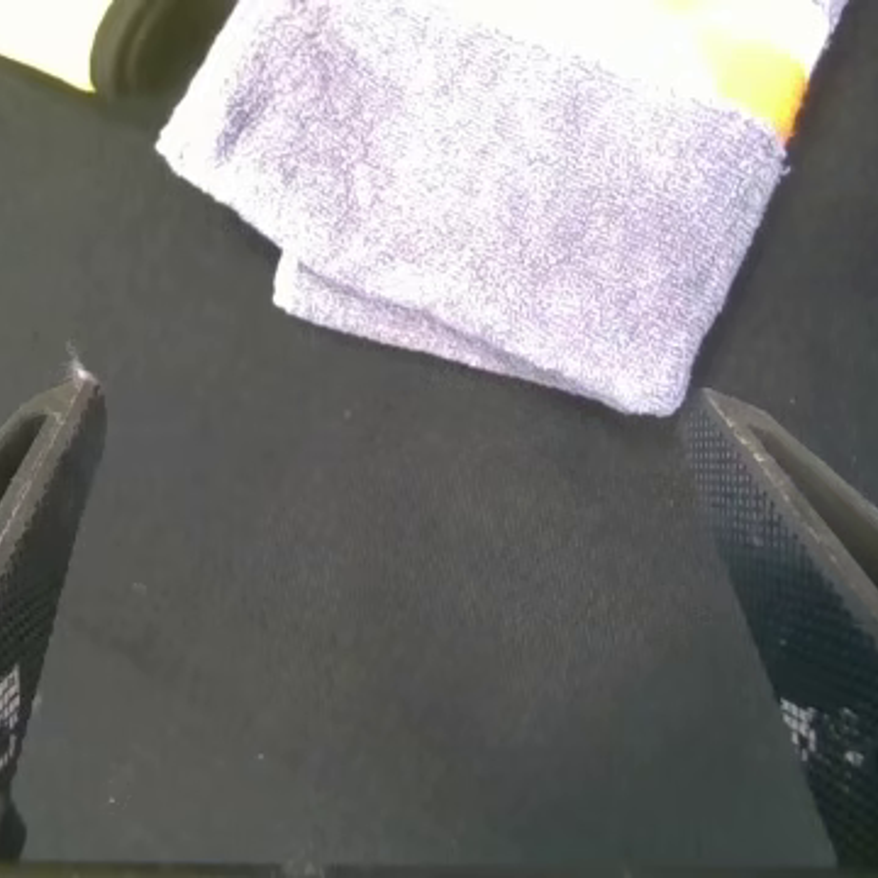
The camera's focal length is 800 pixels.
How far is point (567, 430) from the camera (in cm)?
28.0
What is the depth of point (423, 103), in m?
0.238
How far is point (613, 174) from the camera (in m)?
0.228
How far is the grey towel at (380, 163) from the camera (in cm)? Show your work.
Physical span ≈ 16.7 cm
Edges: (189, 95), (728, 289)
Apparent span = sqrt((728 - 189)^2 + (289 - 95)^2) = 573 px
Distance from the camera = focal length * physical span / apparent span = 800 * 16.7 / 573 = 23.3 cm
